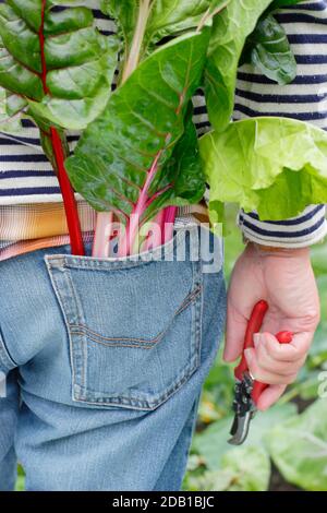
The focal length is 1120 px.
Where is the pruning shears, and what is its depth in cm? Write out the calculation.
Position in the image: (246, 380)
Endpoints: (235, 444), (265, 301)
Span in pixels = sqrt((265 - 235)**2 + (444 - 301)**2) = 146 px
Real span ~ 15.8 cm
Depth = focal length * real span / span in pixels = 1120 * 15.8 / 146 = 121.2 cm
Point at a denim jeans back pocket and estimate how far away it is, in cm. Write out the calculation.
Position in the image: (129, 326)
Endpoints: (99, 259), (160, 403)
Span in pixels = sqrt((160 - 99)**2 + (403 - 259)**2) = 156 px
Real span ~ 15.0 cm
Depth = focal length * real span / span in pixels = 1120 * 15.0 / 156 = 107.7 cm
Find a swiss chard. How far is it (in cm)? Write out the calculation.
Position in the image: (143, 139)
Endpoints: (125, 250), (189, 34)
Span in pixels = sqrt((189 - 125)**2 + (250 - 34)**2) = 225 px
Real span ~ 18.3 cm
Depth = focal length * real span / span in pixels = 1120 * 18.3 / 225 = 91.1 cm
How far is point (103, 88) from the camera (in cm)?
88.0
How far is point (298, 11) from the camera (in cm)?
96.8
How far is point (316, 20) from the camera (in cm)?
97.2
